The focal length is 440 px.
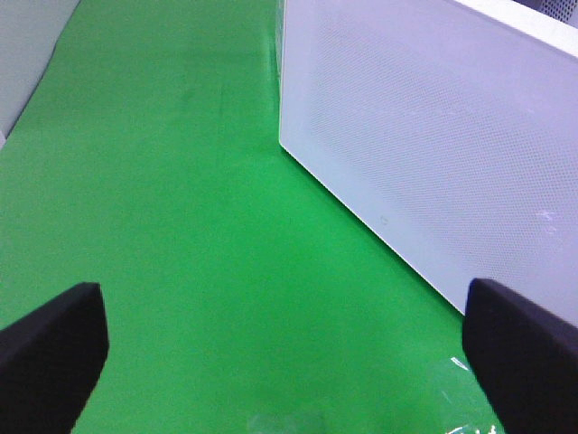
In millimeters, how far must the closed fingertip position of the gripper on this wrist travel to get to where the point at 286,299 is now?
297

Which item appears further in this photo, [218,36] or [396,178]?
[218,36]

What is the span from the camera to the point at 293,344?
38.1cm

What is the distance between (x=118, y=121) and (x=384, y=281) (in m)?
0.392

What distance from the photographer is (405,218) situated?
0.410m

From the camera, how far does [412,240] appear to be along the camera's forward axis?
0.415 metres

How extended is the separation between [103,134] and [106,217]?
0.143 metres

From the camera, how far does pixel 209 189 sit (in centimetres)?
50.4

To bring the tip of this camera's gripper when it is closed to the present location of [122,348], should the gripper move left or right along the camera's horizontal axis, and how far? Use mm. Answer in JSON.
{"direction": "left", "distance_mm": 138}

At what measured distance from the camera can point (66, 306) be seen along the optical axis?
10.1 centimetres

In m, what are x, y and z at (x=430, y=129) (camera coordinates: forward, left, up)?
(0.342, -0.109, 0.052)

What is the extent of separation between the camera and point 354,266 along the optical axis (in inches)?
17.22

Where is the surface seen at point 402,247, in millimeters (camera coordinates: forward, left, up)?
(432, -111, -48)

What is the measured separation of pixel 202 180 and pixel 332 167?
0.498 feet

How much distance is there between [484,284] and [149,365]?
0.323m

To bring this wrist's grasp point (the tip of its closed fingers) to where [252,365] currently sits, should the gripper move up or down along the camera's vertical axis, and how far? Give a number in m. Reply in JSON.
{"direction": "down", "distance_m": 0.107}

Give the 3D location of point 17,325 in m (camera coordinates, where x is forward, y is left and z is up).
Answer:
(0.092, 0.055, -0.026)

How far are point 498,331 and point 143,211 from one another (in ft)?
1.402

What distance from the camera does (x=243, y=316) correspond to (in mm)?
398

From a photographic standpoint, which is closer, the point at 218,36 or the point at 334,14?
the point at 334,14

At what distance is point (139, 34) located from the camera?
0.739 metres

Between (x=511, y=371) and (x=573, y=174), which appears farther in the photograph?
(x=573, y=174)

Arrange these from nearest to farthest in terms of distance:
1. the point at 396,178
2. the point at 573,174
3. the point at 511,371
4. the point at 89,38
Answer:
the point at 511,371 < the point at 573,174 < the point at 396,178 < the point at 89,38

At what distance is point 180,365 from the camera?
36.7cm

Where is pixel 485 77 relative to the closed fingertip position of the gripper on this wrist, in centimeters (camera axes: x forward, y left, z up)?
(16.6, -12.6, 10.8)

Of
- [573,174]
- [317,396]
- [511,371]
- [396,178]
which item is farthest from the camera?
[396,178]

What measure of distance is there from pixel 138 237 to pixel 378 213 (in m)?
0.244
